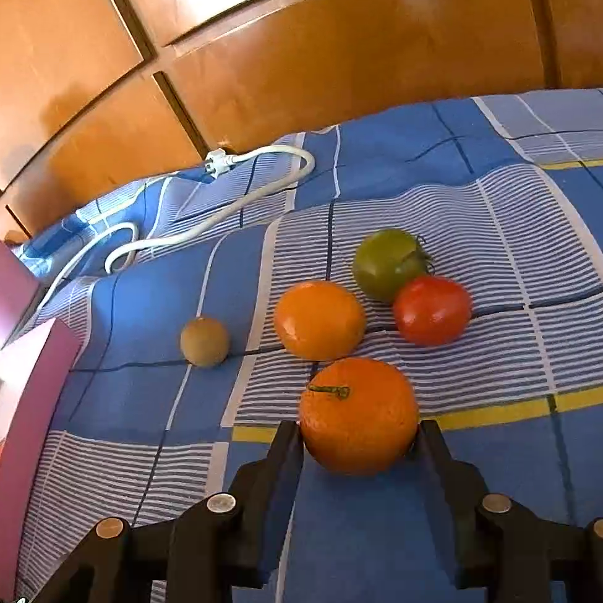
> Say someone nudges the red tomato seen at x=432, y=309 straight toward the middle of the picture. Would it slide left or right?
left
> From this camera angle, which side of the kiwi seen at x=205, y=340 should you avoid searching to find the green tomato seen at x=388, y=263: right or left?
left
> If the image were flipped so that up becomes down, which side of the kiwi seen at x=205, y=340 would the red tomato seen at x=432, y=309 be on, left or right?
right
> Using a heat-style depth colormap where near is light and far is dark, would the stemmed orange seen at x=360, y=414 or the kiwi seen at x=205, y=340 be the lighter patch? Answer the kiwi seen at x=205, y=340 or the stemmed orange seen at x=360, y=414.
the stemmed orange
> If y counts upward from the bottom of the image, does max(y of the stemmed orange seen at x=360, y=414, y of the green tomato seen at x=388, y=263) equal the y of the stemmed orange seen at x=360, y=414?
no
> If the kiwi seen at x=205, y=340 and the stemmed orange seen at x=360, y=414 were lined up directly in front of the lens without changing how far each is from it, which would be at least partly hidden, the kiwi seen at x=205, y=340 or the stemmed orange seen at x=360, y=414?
the kiwi
